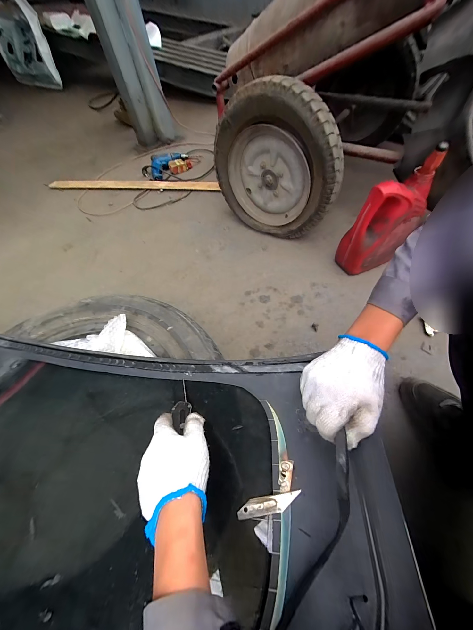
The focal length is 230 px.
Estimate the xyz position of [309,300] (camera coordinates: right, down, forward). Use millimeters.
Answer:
(242, -49, 760)

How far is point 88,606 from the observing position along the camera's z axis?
0.268m

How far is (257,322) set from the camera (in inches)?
28.81

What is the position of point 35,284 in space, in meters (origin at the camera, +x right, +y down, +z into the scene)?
(-0.810, -0.122, 0.919)

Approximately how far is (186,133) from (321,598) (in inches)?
79.43

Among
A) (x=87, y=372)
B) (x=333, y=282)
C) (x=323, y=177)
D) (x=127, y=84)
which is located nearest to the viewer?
(x=87, y=372)

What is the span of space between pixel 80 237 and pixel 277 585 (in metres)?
1.278

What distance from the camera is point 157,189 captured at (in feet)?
3.974

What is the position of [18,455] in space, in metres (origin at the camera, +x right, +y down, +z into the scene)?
(-0.357, 0.230, 0.374)

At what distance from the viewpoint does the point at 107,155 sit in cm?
154.6

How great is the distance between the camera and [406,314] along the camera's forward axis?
0.284 metres

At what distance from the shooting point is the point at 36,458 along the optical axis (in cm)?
37.0

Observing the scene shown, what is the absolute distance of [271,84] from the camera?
1.998 ft

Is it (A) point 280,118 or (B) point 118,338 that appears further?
(A) point 280,118

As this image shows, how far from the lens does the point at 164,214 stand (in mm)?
1101

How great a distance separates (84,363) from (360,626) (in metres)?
0.517

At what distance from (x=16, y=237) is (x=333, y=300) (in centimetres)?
141.8

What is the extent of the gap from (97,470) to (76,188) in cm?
147.2

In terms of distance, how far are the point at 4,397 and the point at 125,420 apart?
24.8 centimetres

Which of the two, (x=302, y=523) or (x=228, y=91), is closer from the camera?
(x=302, y=523)

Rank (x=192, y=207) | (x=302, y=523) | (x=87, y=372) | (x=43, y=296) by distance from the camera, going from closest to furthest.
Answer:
(x=302, y=523)
(x=87, y=372)
(x=43, y=296)
(x=192, y=207)

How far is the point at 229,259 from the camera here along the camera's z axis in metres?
0.891

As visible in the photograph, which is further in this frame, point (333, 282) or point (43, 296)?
point (43, 296)
